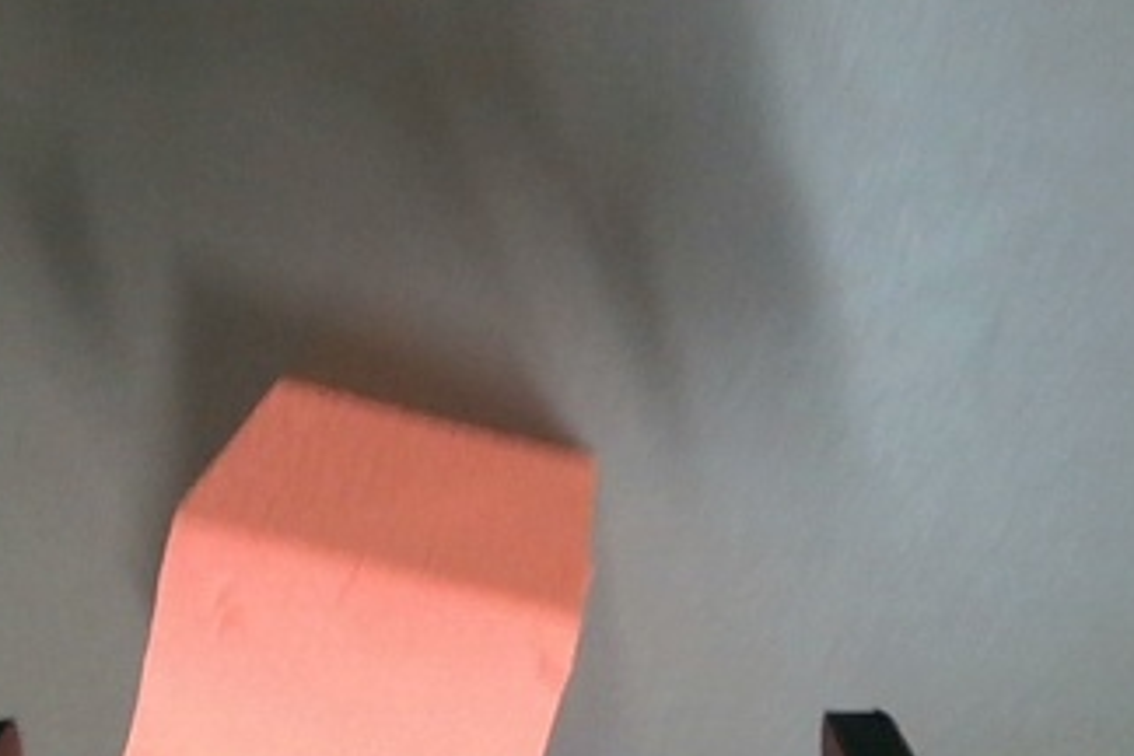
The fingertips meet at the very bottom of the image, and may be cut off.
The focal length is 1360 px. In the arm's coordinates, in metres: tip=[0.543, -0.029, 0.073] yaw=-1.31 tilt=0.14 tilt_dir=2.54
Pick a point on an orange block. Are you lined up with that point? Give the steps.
Orange block: at (379, 568)
Where the gripper would land: (451, 646)
Error right in the picture ≈ -0.010 m
Error up in the picture ≈ 0.011 m
Picture right, in the arm's axes = (cos(yaw), sin(yaw)) = (cos(-1.31), sin(-1.31)) = (0.258, -0.966)
Picture up, in the arm's axes = (-sin(yaw), cos(yaw)) = (0.966, 0.258)
Move = error right × picture right + error up × picture up = -0.010 × (0.258, -0.966) + 0.011 × (0.966, 0.258) = (0.008, 0.012) m
Goal = tip + move = (0.543, -0.029) + (0.008, 0.012) = (0.551, -0.017) m
Distance to move = √(0.008² + 0.012²) = 0.014 m
Lined up (within 0.02 m)? 0.014 < 0.02, so yes
